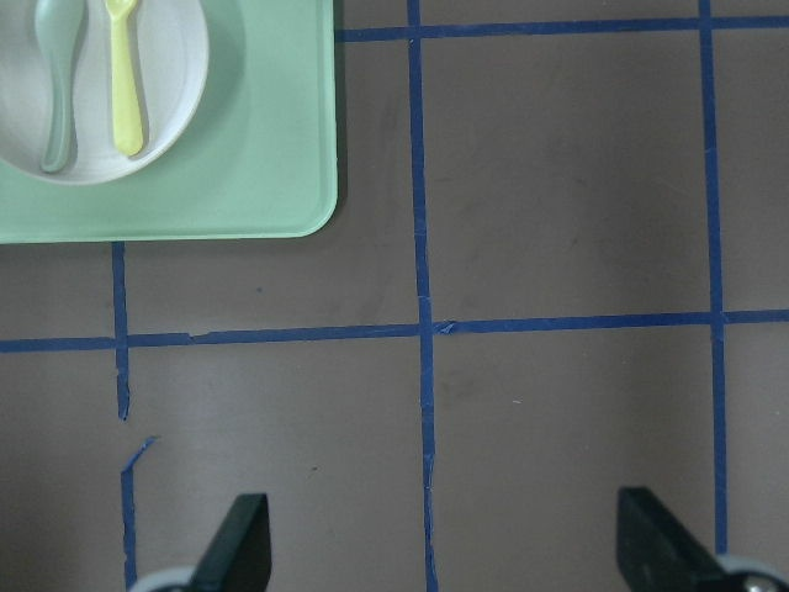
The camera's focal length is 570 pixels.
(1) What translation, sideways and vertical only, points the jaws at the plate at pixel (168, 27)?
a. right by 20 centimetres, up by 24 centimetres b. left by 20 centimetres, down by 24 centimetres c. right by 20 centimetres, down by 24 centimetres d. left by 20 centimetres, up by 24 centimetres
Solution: d.
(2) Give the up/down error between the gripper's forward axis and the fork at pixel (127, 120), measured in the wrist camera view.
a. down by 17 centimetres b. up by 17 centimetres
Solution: b.
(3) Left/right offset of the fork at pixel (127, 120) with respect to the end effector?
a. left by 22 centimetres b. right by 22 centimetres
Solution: a.
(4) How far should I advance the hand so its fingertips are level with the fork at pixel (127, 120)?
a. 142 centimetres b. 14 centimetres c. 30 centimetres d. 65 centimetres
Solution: c.
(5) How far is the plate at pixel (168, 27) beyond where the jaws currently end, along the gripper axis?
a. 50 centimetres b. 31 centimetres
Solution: b.
